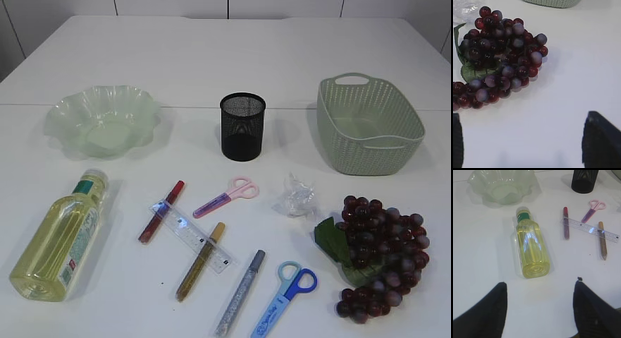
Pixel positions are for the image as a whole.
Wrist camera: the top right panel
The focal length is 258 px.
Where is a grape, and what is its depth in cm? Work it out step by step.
Position in the image: (496, 65)
Endpoints: (458, 55), (537, 76)
Span in pixels = sqrt((537 - 458)**2 + (76 - 55)**2) = 82 px
Real span ~ 12.8 cm
Depth = focal length * real span / span in pixels = 258 * 12.8 / 82 = 40.3 cm
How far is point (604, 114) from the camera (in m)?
0.376
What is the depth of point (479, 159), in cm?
32.8
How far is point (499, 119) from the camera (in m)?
0.362
